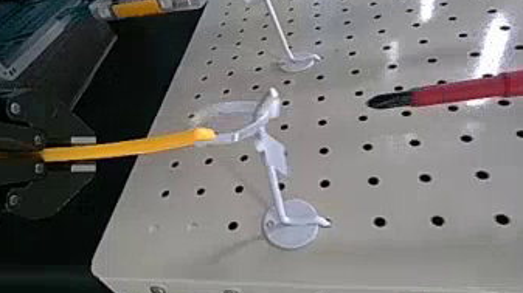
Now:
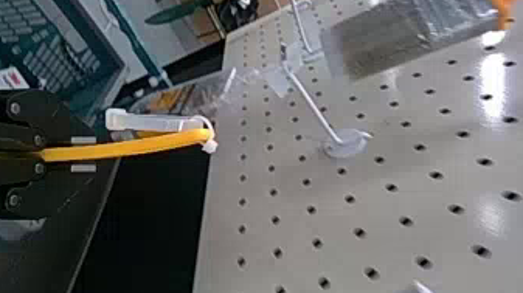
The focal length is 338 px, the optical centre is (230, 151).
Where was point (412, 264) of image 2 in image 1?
[314, 150]
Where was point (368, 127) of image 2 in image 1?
[320, 52]
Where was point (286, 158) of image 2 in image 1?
[246, 66]
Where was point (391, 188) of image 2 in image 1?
[321, 99]
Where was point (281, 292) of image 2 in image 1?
[210, 162]
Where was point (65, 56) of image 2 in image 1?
out of view
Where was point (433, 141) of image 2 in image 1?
[367, 69]
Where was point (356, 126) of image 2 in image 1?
[311, 50]
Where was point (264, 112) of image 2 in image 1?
[239, 29]
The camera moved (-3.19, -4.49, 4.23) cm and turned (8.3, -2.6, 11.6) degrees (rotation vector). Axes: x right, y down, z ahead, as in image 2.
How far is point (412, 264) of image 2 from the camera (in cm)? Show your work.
Match in image 1: (314, 150)
Lens distortion: small
With the camera's turn undone = (314, 150) rotated by (-8.3, 2.6, -11.6) degrees = (334, 180)
Shift in y = 180 - 264 = -84 px
Pixels from centre = 180 - 151 = 29 px
Depth = (focal length * move down - pixels from centre * move ahead) / shift = (338 * (-4.49) - 29 * 4.23) / (-84) = (-1517.62 - 122.67) / (-84) = -1640.29 / (-84) = 19.5 cm
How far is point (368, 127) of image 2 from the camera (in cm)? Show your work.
Match in image 1: (320, 52)
Lens distortion: small
With the camera's turn undone = (320, 52) rotated by (-8.3, 2.6, -11.6) degrees = (317, 85)
Shift in x = 317 - 368 = -51 px
Pixels from centre = 317 - 230 = 87 px
Depth = (focal length * move right - pixels from centre * move ahead) / shift = (338 * (-3.19) - 87 * 4.23) / (-51) = (-1078.22 - 368.01) / (-51) = -1446.23 / (-51) = 28.4 cm
